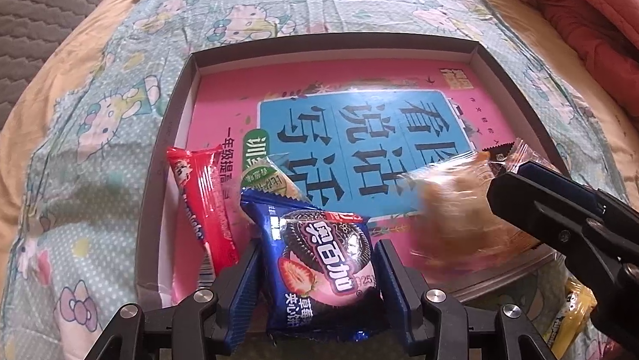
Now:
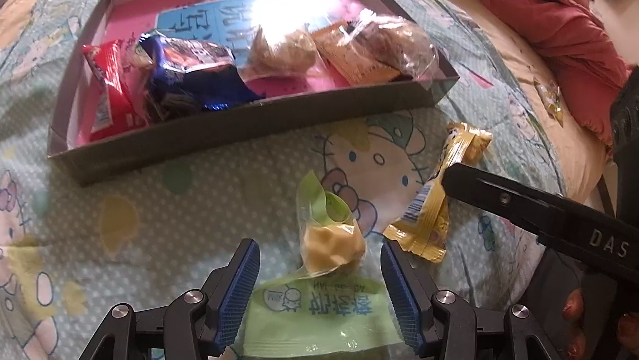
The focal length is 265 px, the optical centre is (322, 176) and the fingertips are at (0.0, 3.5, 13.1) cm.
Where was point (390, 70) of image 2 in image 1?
[534, 236]
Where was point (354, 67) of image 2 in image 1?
[504, 232]
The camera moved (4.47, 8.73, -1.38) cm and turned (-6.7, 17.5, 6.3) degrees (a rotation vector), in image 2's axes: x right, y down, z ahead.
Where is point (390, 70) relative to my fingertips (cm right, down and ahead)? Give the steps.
In image 1: (534, 236)
Lens distortion: too large to triangulate
Depth by eye ≈ 18.3 cm
Right of the camera ≈ 5.0 cm
Down from the camera ≈ -7.9 cm
Offset = (right, down, depth) - fingertips = (5.0, -7.9, 18.3) - (0.0, 3.5, 13.1) = (5.0, -11.4, 5.2) cm
Would closing now pinch that exact spot? no
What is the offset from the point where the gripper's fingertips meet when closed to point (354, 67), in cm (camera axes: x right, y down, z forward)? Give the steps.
In image 1: (504, 232)
Lens distortion: too large to triangulate
Depth by eye ≈ 18.3 cm
Right of the camera ≈ 2.4 cm
Down from the camera ≈ -8.0 cm
Offset = (right, down, depth) - fingertips = (2.4, -8.0, 18.3) - (0.0, 3.5, 13.1) = (2.4, -11.5, 5.2) cm
Would closing now pinch that exact spot? no
